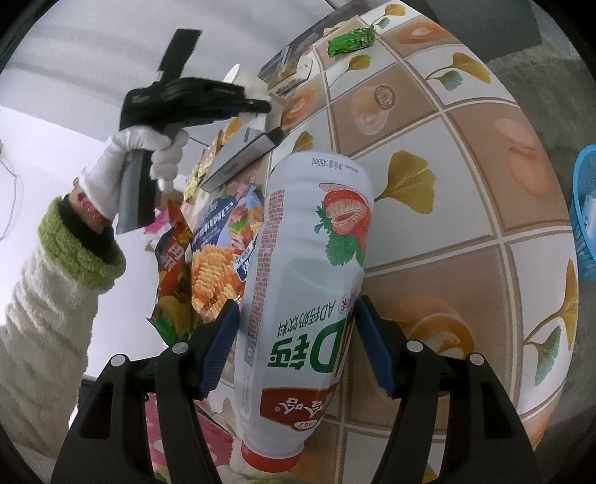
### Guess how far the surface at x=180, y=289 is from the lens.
Estimated at 27.7 centimetres.

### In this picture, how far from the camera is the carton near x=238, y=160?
Roughly 29.8 centimetres from the viewpoint.

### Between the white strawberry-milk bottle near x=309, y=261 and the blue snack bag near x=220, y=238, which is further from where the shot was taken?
It would be the blue snack bag.

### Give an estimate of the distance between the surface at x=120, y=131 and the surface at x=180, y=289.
Approximately 20.9 centimetres.

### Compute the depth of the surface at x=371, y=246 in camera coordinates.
About 13.5 centimetres from the camera.

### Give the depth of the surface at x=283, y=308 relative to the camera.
It's 9.8 centimetres away.

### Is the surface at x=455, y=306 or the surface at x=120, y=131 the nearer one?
Closer: the surface at x=455, y=306

